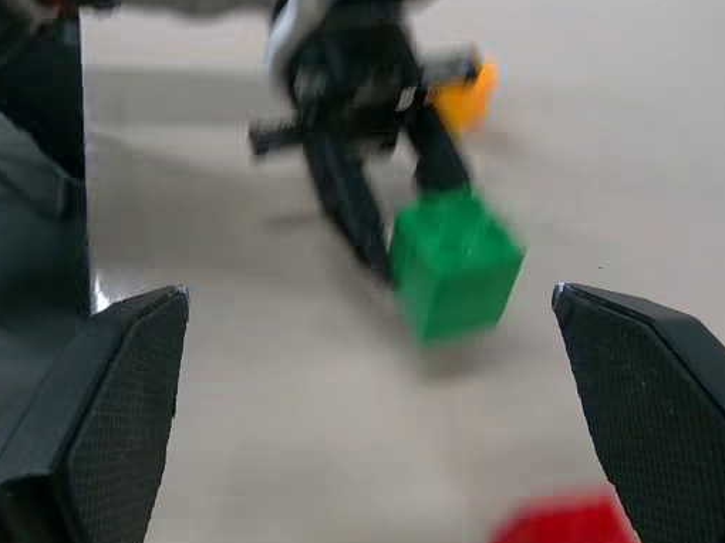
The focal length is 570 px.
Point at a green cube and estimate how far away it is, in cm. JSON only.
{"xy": [454, 262], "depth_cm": 19.3}
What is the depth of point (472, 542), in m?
0.185
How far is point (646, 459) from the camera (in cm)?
7.5
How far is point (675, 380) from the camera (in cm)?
6.9
